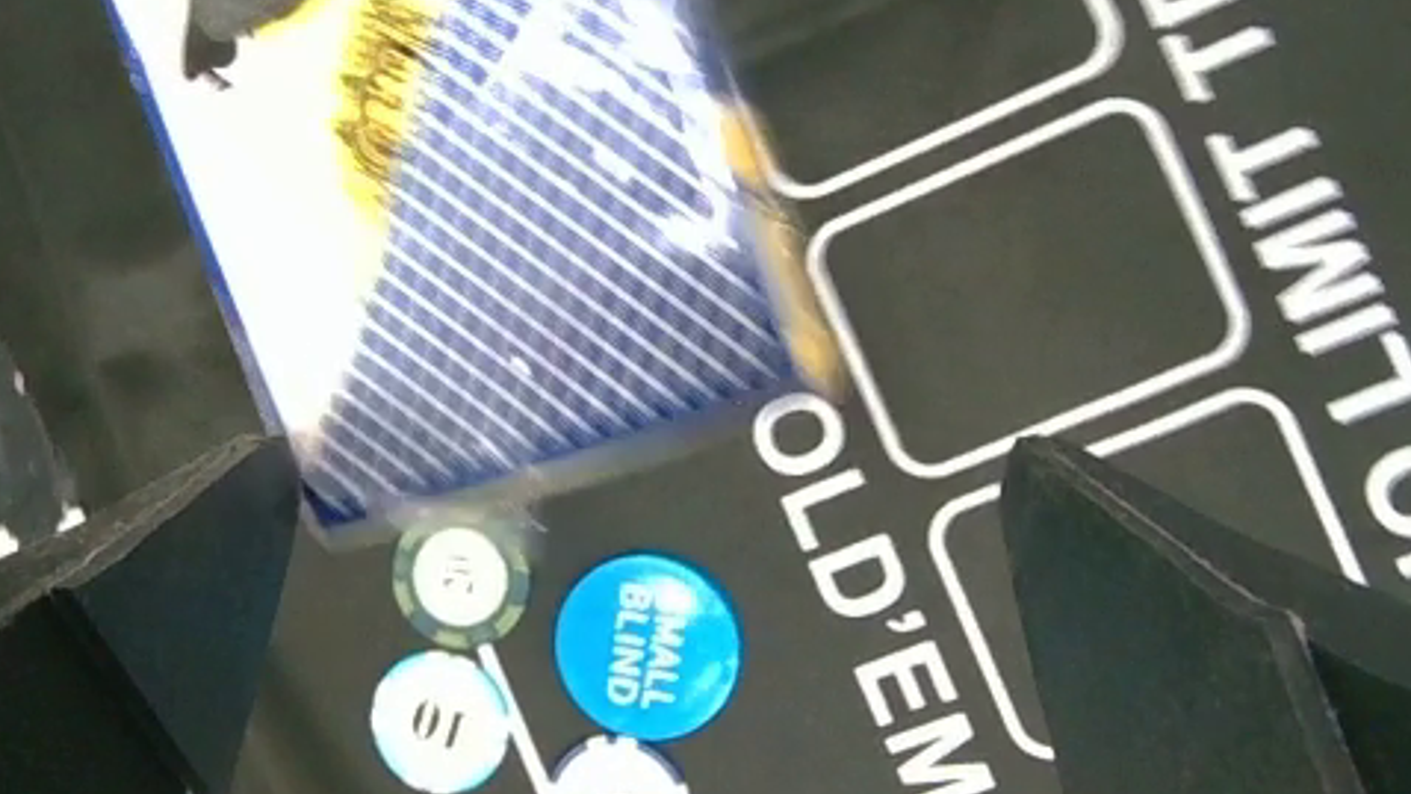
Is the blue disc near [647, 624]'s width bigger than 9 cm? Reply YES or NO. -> NO
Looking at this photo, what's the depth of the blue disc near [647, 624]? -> About 34.2 cm
